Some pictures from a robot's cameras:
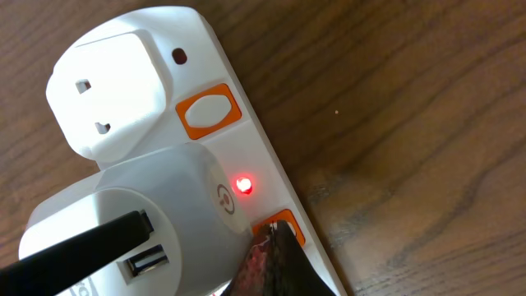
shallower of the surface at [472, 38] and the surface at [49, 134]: The surface at [472, 38].
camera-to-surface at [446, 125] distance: 107 mm.
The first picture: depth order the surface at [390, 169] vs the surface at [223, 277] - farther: The surface at [390, 169].
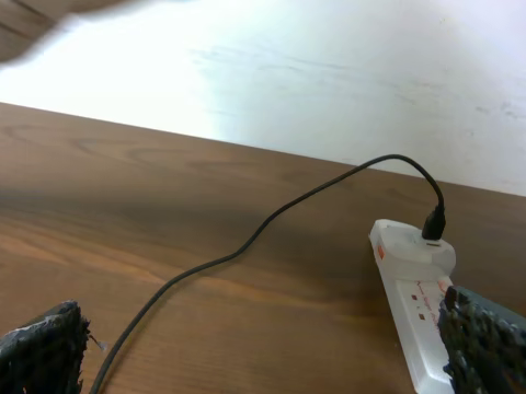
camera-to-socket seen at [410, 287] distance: 334 mm.
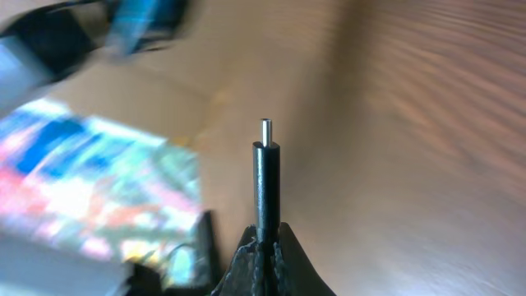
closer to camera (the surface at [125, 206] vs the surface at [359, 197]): The surface at [359, 197].
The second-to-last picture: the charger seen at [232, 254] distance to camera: 368 mm.
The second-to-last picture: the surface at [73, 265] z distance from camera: 322 mm.
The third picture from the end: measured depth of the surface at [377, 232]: 114 mm.
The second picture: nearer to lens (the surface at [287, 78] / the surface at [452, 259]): The surface at [452, 259].
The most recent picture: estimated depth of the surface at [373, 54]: 321 mm.
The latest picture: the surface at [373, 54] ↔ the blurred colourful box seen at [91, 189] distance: 972 mm.
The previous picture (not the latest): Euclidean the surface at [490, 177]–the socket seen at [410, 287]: 388 mm.
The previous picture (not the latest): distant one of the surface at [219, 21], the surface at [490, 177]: The surface at [490, 177].
